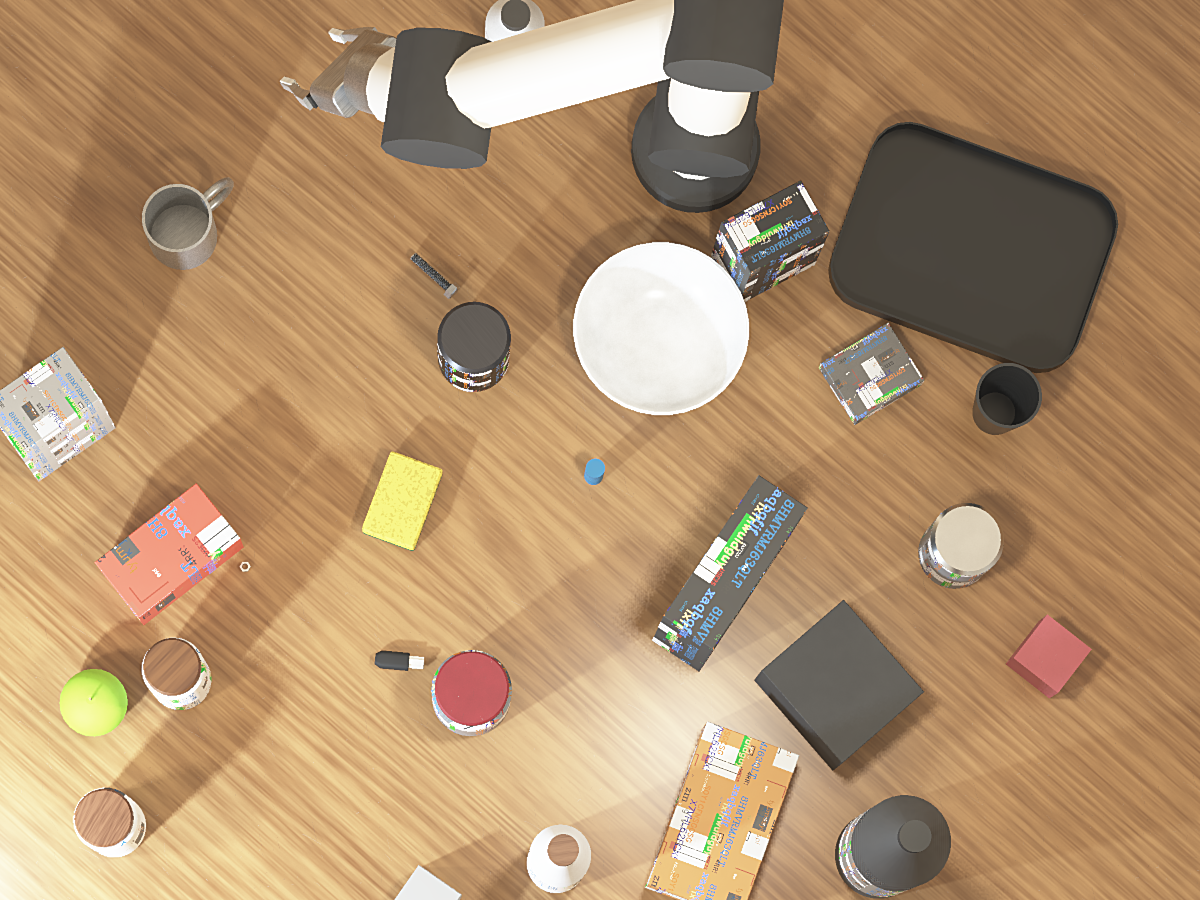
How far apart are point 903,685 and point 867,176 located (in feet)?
1.811

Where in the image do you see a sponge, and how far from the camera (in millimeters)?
[402,501], 3789 millimeters

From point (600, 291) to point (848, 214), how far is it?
27.2cm

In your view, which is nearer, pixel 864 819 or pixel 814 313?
pixel 864 819

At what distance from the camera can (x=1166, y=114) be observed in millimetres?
3915

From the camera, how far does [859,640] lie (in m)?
3.713

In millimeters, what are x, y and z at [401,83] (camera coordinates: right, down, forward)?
(-188, -348, 3528)

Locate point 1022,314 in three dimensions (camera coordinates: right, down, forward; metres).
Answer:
(0.440, -0.141, 3.870)

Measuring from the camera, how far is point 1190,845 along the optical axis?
3789 millimetres

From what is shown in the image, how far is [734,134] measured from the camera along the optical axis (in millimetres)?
3678

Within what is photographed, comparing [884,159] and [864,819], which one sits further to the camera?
[884,159]

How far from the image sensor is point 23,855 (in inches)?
147.29

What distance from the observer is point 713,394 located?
378.7 cm

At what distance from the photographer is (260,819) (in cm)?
375.6

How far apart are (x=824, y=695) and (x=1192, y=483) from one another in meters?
0.467

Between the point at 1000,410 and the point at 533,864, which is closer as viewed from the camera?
the point at 533,864

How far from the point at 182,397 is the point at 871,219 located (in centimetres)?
73.9

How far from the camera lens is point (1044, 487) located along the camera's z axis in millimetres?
3844
